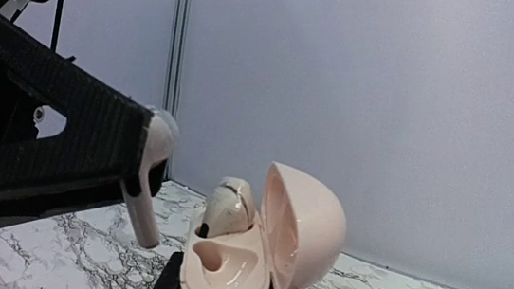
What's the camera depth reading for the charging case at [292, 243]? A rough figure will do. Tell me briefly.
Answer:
The range from the camera to the charging case at [292, 243] is 65mm.
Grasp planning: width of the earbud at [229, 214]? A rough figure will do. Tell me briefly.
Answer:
To grasp the earbud at [229, 214], the gripper must open about 14mm.
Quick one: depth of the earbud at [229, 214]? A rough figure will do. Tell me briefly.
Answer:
The depth of the earbud at [229, 214] is 83mm.
